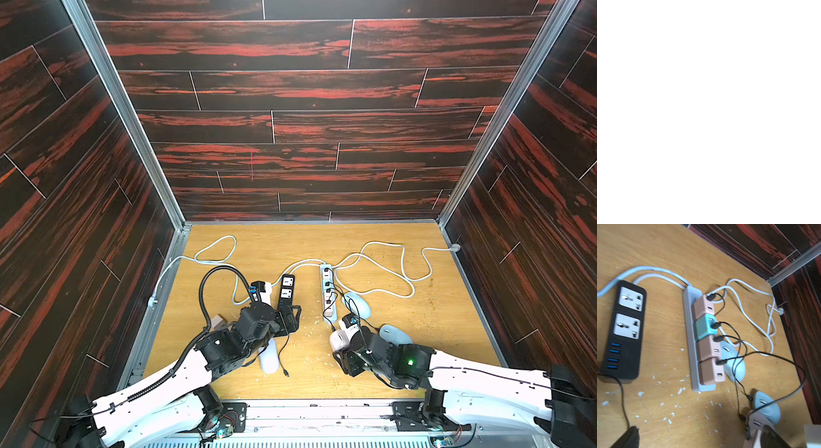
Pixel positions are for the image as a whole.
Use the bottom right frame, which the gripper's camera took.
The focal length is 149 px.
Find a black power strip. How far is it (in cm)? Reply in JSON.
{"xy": [626, 334], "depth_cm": 22.9}
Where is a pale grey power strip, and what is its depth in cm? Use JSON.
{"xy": [690, 351], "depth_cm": 31.5}
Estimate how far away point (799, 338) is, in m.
0.667
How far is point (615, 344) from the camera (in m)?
0.217
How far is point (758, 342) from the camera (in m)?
0.514
